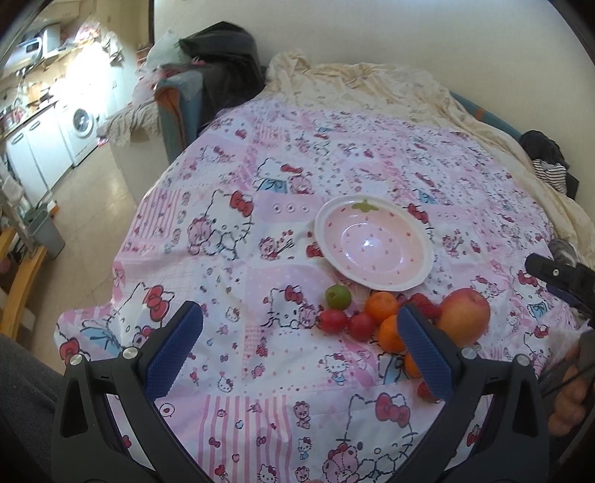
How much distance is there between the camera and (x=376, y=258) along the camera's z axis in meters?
0.34

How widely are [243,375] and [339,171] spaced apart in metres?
0.42

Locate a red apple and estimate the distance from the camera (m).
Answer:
(465, 316), 0.210 m

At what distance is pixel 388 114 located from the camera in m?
0.89

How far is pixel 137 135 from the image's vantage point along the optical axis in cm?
60.1

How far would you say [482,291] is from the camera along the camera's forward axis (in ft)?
0.92

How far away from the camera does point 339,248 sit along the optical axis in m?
0.35

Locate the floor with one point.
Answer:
(93,208)

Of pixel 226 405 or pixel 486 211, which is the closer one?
pixel 226 405

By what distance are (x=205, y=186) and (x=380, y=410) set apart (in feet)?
1.33

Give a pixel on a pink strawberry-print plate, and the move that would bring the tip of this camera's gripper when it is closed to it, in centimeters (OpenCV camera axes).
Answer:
(372, 219), offset (13.3, -7.0, 26.9)

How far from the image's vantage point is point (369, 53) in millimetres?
1179

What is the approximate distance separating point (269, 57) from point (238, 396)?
1654mm

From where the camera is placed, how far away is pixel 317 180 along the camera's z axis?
1.442 ft

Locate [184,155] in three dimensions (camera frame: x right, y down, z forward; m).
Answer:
(-0.225, -0.163, 0.392)

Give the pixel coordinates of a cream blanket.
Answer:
(372, 85)

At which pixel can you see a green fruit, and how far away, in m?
(337, 296), 0.259 m

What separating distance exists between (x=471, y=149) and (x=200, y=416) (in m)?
1.15

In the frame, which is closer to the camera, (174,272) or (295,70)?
(174,272)

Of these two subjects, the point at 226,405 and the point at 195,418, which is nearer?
the point at 195,418

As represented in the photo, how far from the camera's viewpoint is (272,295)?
0.846ft

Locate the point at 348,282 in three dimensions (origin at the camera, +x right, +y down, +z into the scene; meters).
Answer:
(0.067, 0.060, 0.299)
